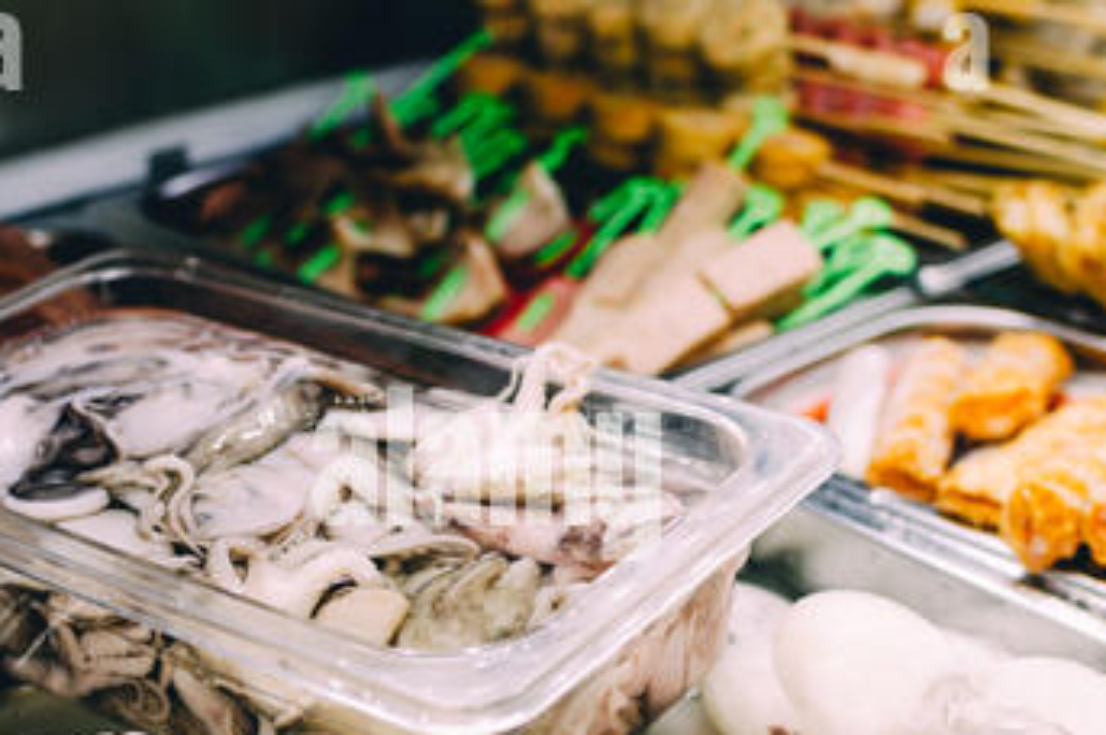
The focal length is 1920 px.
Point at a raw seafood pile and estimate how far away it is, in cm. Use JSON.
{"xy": [295, 549], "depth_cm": 47.6}
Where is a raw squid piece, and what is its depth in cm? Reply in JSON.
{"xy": [1101, 714], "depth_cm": 49.2}
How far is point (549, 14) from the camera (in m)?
0.877
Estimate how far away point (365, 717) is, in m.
0.428
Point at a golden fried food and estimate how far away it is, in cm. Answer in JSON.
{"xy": [1010, 462], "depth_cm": 60.8}
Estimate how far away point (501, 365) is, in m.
0.554
